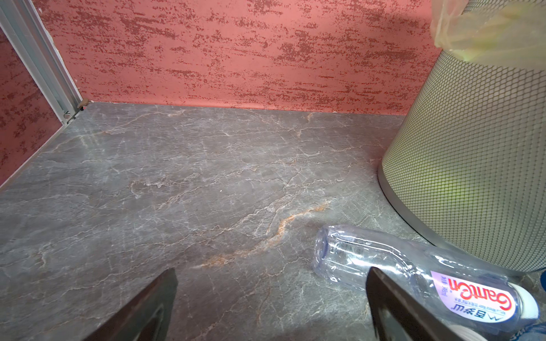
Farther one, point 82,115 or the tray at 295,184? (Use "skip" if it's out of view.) skip
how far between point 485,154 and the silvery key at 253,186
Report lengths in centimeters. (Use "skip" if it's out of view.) skip
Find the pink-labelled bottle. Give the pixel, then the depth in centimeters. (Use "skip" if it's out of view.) 384,260, 16.2 centimetres
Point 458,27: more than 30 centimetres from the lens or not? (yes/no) no
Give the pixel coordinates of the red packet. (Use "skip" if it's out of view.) skip
